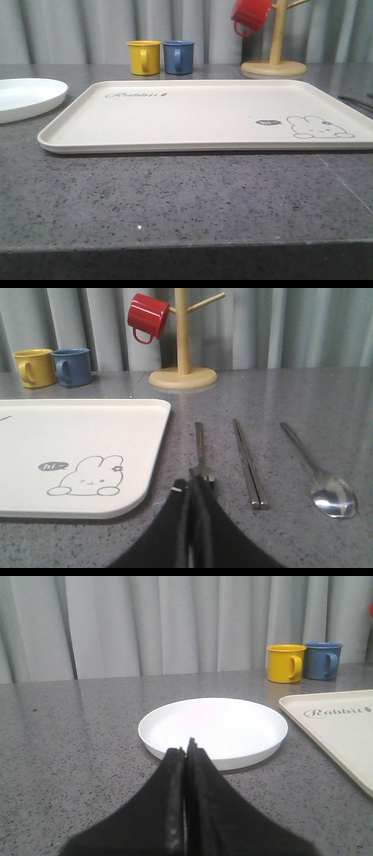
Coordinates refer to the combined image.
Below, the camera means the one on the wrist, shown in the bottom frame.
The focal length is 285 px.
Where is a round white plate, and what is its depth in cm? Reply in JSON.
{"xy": [213, 729], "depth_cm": 39.0}
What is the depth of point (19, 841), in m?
0.22
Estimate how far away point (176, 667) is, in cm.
70.0
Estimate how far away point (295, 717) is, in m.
0.39
